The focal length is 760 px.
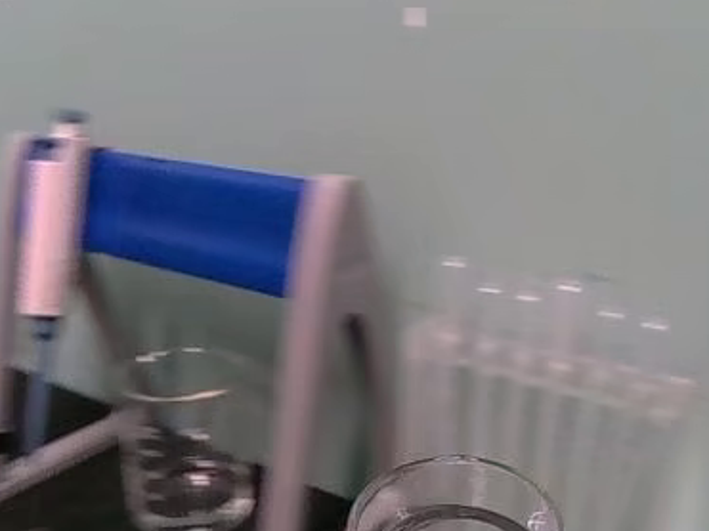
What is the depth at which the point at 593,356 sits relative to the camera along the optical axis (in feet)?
1.28

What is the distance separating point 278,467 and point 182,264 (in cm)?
14.2

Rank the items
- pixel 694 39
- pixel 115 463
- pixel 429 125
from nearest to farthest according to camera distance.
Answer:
pixel 694 39
pixel 429 125
pixel 115 463

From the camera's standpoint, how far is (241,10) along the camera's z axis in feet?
1.76

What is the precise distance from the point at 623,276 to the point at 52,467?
1.555 feet

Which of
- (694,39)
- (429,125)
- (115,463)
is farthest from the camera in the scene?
(115,463)

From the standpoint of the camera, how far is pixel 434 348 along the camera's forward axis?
43.1cm

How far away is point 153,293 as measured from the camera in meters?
0.67

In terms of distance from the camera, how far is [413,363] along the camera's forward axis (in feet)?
1.43

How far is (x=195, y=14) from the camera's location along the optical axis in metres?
0.56

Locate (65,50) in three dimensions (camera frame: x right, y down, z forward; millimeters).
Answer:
(-233, -174, 652)

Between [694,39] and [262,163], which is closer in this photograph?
[694,39]

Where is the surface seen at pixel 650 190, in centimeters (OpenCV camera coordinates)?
(16.1, -4.1, 39.9)

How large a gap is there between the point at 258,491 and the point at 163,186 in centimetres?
25.8

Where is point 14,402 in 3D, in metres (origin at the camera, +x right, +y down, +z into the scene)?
(-0.266, 0.109, 0.608)

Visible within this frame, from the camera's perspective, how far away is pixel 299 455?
0.42 metres

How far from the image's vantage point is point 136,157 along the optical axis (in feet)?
1.66

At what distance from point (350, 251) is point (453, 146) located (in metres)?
0.10

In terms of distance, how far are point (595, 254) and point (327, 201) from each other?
156 millimetres

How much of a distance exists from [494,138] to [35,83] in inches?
17.11

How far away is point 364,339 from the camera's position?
1.524 feet

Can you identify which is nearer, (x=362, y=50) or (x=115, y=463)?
(x=362, y=50)

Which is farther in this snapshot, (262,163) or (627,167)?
(262,163)
